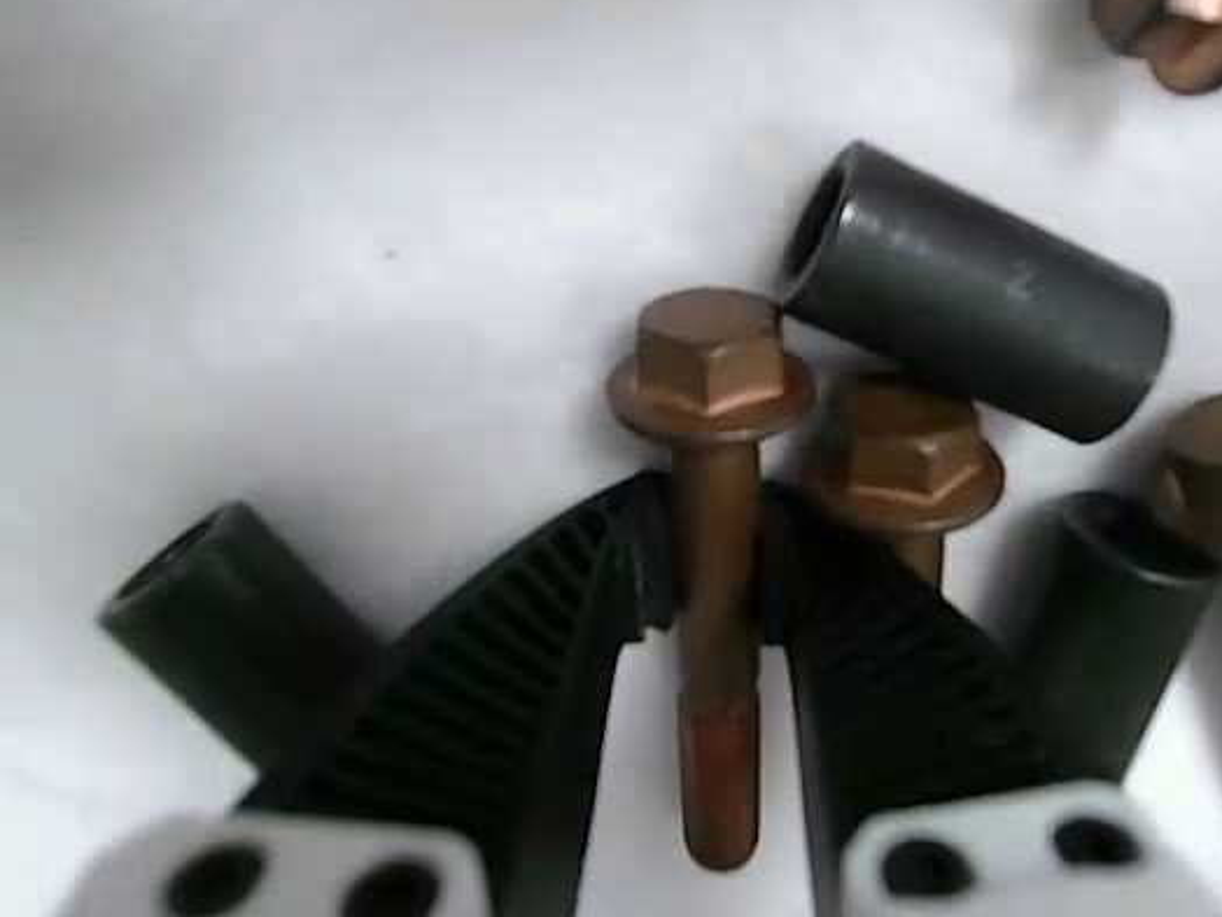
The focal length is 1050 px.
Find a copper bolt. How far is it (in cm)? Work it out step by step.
Location: (903, 467)
Edge pixels: (864, 529), (949, 398)
Apparent size = √((949 − 864)² + (529 − 398)²) = 156 px
True size ≈ 1.7 cm
Distance from the camera = focal length × true size ÷ apparent size = 1050 × 1.7 ÷ 156 = 11.4 cm
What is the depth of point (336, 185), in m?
0.105
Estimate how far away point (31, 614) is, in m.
0.119
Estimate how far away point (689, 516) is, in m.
0.113
